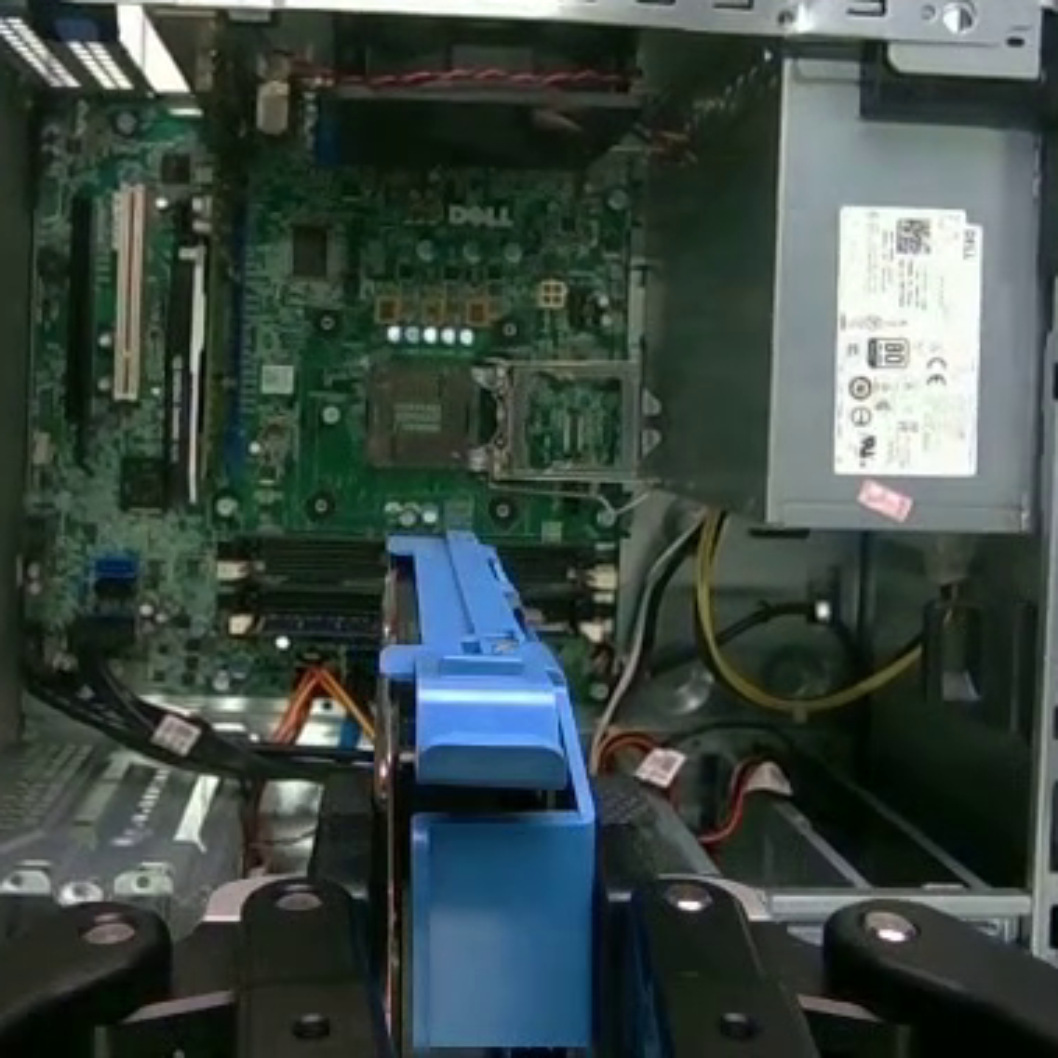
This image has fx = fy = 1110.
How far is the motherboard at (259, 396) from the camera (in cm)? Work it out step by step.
Actual size ≈ 24.6 cm
Edge pixels: (32, 396), (637, 396)
Size in the image = 637 - 32 = 605 px
Distance = focal length * actual size / size in the image = 1110 * 24.6 / 605 = 45.1 cm
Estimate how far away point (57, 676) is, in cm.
42.1
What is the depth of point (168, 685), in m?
0.455
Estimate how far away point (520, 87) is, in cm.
31.3
